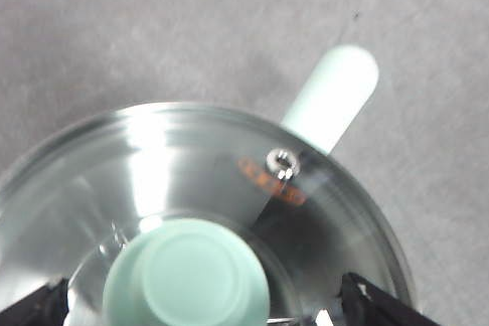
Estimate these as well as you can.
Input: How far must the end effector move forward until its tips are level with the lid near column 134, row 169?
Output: 6.5 centimeters.
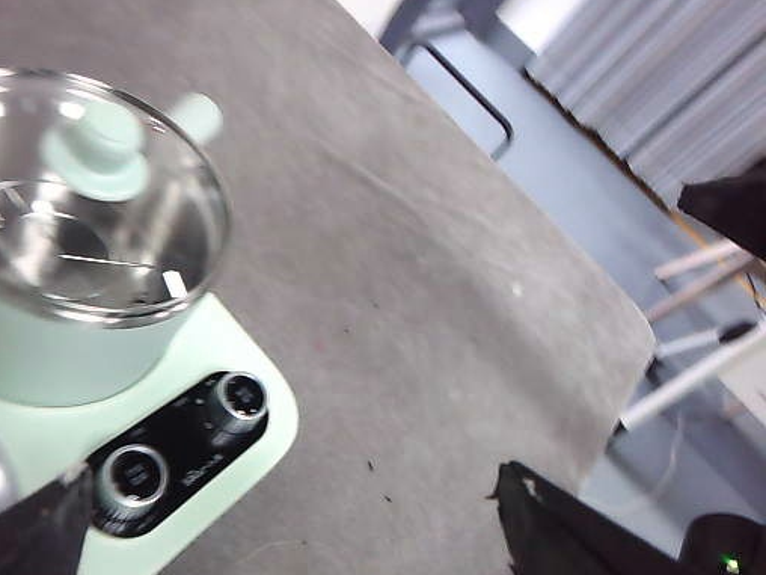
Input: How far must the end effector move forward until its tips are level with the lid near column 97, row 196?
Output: 21.5 centimeters.
